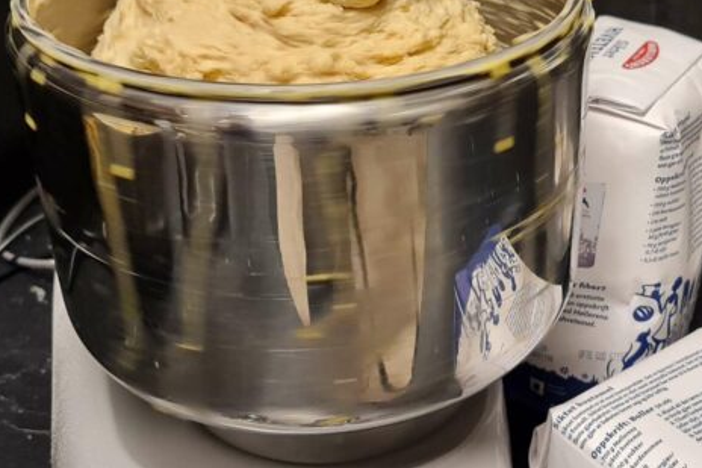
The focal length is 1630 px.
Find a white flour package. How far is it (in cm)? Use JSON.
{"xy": [636, 206], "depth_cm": 91.5}
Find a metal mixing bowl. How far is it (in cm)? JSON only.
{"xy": [312, 205], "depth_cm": 66.8}
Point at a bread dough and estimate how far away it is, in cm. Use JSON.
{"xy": [283, 8], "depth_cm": 76.1}
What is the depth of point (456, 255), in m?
0.706
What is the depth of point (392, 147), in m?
0.667
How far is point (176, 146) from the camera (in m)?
0.661
